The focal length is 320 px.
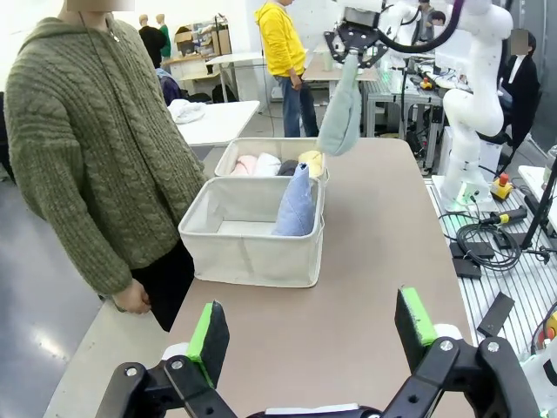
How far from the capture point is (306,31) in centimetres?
411.3

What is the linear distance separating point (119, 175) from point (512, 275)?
1072mm

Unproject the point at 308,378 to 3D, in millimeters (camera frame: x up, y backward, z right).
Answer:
(-282, -489, 54)

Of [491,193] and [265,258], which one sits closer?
[265,258]

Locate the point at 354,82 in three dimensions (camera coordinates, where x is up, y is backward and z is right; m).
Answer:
(0.251, -0.558, 0.148)

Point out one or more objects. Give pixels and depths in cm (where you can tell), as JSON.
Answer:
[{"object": "yellow roll", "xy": [311, 160]}, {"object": "white roll", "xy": [267, 162], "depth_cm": 94.9}, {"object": "dark grey roll", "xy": [287, 168]}, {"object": "pink roll", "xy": [245, 165], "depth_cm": 92.6}]

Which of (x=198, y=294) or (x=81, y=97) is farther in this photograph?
(x=198, y=294)

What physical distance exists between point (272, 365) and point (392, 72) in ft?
8.85

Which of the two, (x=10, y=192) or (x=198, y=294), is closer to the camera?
(x=198, y=294)

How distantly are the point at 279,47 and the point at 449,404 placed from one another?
8.194ft

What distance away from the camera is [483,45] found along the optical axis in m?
0.68

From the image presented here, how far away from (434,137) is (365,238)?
2105mm

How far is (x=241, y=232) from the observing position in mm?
800

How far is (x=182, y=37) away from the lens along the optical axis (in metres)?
4.07

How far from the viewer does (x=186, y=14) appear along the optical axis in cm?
388.2

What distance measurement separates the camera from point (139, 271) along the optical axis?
0.72 meters

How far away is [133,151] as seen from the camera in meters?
0.60

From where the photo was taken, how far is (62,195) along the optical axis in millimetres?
461
